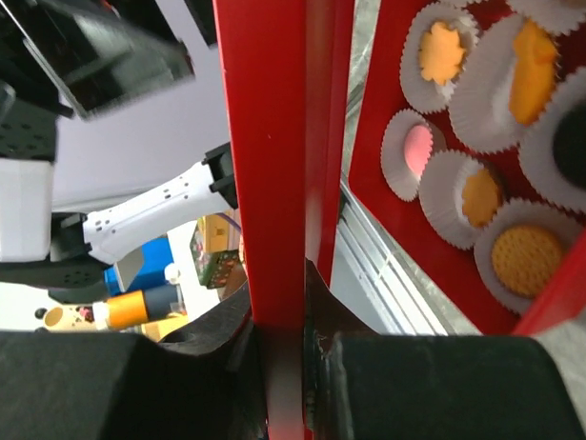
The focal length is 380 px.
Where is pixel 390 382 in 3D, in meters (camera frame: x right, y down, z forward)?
(0.008, 0.014, 0.031)

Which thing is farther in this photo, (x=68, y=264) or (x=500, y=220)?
(x=68, y=264)

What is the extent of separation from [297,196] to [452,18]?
272mm

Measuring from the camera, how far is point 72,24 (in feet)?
0.671

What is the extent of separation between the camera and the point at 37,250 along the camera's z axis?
458 mm

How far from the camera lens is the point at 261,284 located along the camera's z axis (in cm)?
7.8

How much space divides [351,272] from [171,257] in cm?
258.6

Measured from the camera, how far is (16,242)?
0.436 m

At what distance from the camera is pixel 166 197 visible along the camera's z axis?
49.7cm

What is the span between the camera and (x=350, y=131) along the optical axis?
46.0 cm

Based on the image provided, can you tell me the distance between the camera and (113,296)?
110.31 inches

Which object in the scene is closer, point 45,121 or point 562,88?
point 562,88

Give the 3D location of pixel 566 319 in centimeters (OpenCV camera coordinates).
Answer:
(17.4, 6.3, 23.2)

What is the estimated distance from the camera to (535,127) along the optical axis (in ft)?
0.715

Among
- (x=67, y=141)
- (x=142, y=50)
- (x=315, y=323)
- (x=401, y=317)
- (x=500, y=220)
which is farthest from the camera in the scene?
(x=67, y=141)

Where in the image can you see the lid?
(271, 137)

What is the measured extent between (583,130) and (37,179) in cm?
44.7

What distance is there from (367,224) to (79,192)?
616 millimetres
